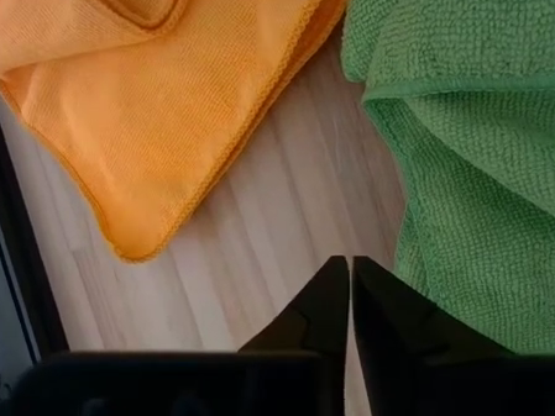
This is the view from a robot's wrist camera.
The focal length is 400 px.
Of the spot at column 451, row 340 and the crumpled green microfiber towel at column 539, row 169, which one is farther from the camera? The crumpled green microfiber towel at column 539, row 169.
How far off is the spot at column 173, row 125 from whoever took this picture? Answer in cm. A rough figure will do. 23 cm.
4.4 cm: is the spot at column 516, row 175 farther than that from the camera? Yes.
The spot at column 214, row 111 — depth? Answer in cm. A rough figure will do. 21 cm.
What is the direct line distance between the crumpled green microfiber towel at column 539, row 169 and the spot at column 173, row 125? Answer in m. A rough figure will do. 0.18 m.
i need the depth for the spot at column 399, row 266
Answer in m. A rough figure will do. 0.16 m.
